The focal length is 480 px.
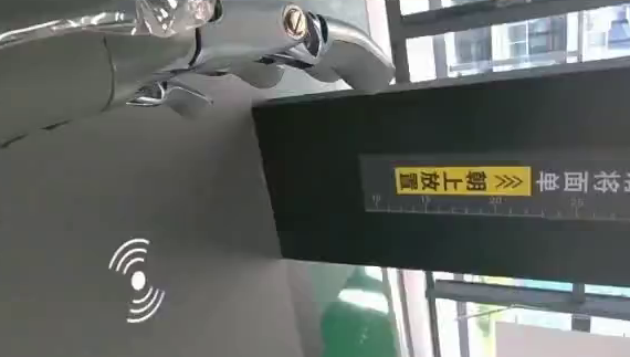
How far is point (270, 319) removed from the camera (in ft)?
1.479

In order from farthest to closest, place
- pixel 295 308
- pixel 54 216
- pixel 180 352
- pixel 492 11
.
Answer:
pixel 492 11 > pixel 295 308 > pixel 180 352 > pixel 54 216

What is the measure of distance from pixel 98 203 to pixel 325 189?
0.639ft

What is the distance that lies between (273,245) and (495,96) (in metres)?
0.235

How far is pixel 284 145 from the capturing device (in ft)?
1.366

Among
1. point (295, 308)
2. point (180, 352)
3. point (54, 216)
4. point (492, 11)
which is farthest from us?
point (492, 11)

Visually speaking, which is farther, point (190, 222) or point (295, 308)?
point (295, 308)

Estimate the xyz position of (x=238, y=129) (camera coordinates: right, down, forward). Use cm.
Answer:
(-6.7, -4.2, 41.0)

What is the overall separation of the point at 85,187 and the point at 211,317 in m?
0.160

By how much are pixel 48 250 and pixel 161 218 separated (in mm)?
94

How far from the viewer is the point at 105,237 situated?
278mm

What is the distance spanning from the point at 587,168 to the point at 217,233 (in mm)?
269

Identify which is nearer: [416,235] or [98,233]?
[98,233]

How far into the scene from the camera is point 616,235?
326 millimetres

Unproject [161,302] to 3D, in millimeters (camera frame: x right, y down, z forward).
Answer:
(-107, 87, 321)

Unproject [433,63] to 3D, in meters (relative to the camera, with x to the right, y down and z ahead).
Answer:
(0.628, -0.612, 2.615)

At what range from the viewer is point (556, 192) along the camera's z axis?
1.095ft

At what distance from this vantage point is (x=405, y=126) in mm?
364

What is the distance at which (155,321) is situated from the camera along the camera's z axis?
1.033 feet

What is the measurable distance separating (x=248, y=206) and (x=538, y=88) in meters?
0.243

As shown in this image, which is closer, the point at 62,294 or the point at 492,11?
the point at 62,294

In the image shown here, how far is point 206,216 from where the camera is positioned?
1.216 feet

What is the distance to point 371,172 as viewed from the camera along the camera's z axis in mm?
387
